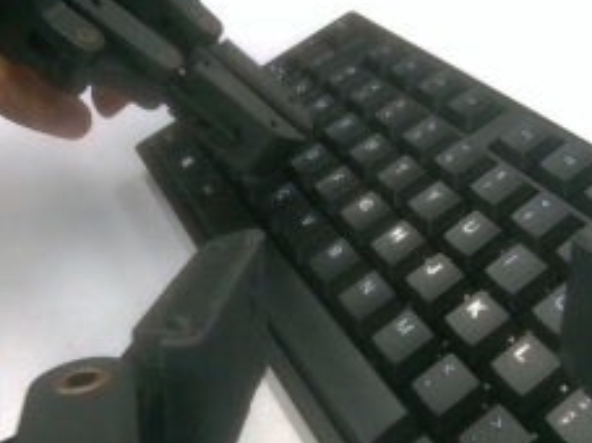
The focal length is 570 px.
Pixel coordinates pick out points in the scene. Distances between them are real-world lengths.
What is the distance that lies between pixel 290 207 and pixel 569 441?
0.395ft

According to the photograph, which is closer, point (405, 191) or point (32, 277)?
point (405, 191)

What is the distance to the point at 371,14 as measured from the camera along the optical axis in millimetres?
317

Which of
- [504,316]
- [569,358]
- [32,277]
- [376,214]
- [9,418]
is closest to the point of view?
[569,358]

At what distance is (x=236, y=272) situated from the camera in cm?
8.4

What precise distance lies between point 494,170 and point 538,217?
0.082 feet

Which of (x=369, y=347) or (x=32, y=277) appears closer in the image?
(x=369, y=347)

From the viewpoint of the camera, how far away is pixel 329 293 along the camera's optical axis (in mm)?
179

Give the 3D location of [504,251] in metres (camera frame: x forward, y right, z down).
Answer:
(0.166, 0.064, 0.009)

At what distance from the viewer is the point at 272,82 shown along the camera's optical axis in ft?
0.651

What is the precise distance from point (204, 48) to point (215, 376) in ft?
0.480

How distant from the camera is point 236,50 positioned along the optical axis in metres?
0.200

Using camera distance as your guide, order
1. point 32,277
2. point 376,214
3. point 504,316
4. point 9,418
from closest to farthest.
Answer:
point 504,316
point 376,214
point 9,418
point 32,277

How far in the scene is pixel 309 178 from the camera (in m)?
0.215

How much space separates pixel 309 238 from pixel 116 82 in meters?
0.076

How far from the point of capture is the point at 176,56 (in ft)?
0.590

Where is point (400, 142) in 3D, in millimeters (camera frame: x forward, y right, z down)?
(212, 40, -30)

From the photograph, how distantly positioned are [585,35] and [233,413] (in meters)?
0.249

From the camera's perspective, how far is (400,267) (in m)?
0.174

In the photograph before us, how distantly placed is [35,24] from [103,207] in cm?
12.7

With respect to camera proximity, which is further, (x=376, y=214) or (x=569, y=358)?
(x=376, y=214)

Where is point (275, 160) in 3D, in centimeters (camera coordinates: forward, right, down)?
(19.5, -0.6, -2.1)

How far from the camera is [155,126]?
307mm
